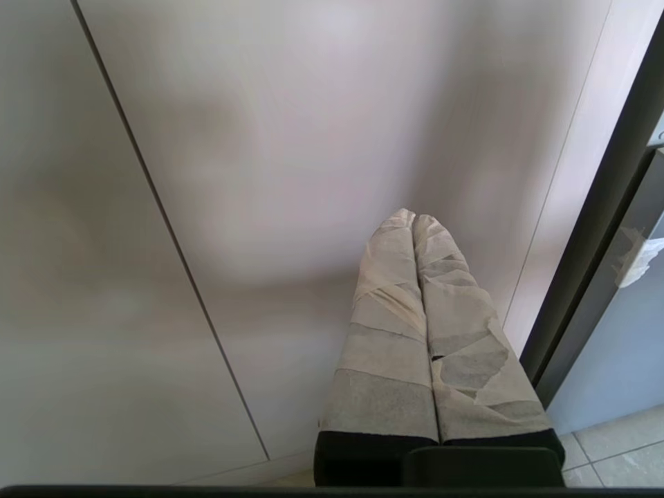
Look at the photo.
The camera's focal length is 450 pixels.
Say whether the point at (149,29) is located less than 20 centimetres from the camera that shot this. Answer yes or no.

no

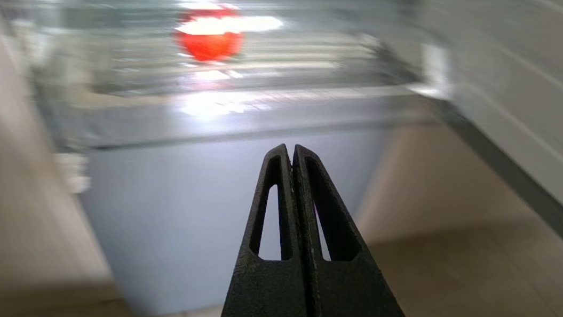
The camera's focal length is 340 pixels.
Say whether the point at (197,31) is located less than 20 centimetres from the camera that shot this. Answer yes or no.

no

